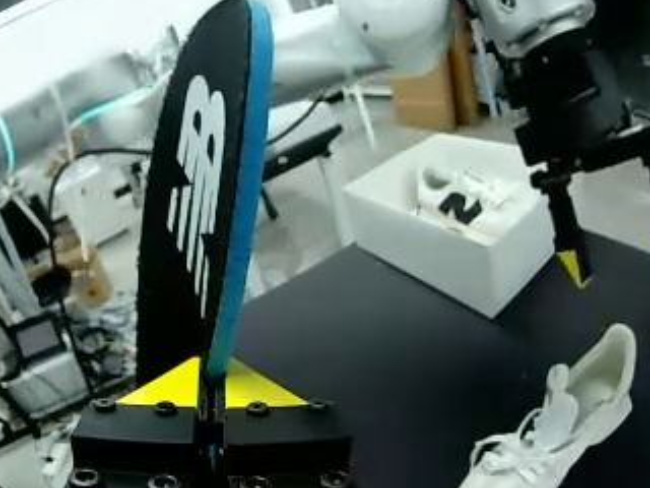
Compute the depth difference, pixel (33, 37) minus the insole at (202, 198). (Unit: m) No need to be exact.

Roughly 3.1 metres.

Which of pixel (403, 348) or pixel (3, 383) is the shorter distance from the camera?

Pixel (403, 348).

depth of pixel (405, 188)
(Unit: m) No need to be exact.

Roughly 0.9 metres.

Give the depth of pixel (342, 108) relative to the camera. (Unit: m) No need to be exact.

Roughly 5.0 metres.

